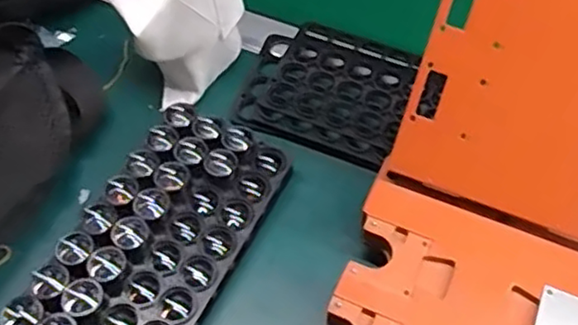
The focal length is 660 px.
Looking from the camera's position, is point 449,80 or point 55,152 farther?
point 55,152

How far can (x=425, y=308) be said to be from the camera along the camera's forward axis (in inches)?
15.46

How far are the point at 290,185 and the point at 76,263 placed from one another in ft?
0.502

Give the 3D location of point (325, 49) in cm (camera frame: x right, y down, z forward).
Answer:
(3.1, -9.4, 53.7)

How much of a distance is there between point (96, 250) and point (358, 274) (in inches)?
6.30

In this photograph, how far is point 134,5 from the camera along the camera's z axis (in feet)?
1.476

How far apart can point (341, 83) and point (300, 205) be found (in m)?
0.110

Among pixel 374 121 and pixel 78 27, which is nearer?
pixel 374 121

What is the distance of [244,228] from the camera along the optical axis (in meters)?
0.438

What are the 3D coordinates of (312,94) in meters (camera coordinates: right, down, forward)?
(0.020, -0.053, 0.512)

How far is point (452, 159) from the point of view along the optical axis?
41.8cm

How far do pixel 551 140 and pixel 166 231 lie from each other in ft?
0.823

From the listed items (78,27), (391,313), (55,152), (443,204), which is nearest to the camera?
(391,313)

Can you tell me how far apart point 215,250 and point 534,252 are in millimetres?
204

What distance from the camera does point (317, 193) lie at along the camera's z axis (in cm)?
47.2

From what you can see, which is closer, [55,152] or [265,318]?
[265,318]

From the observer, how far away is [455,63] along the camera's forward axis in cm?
40.3

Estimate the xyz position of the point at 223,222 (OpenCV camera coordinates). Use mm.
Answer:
(-43, 39, 446)

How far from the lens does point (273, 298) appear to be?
17.10 inches

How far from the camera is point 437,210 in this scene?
0.430 m

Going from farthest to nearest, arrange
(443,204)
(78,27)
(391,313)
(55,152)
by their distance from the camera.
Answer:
(78,27), (55,152), (443,204), (391,313)

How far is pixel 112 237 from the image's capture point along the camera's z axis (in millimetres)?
418

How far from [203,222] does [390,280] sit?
130 millimetres
